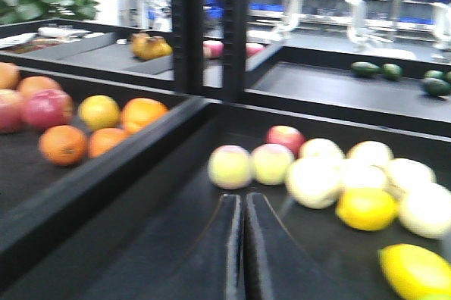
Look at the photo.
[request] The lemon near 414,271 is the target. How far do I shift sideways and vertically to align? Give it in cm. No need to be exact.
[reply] Right 20 cm, then down 24 cm
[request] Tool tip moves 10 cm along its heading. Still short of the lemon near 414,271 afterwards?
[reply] Yep
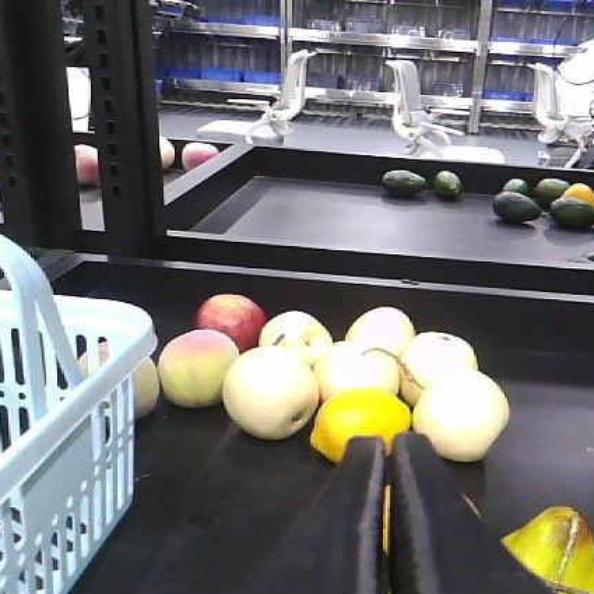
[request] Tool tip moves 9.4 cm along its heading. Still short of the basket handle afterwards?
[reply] Yep
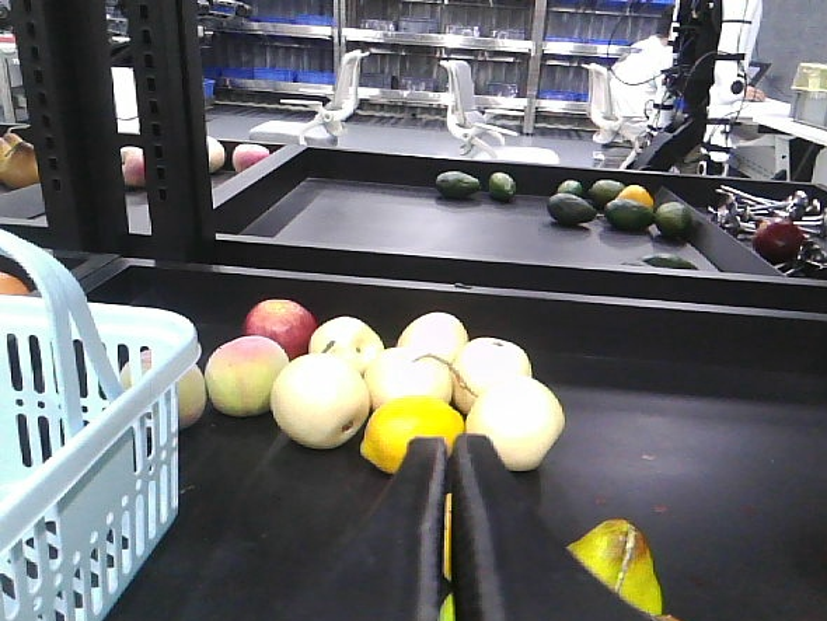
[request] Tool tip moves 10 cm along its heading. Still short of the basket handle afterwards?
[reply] Yep
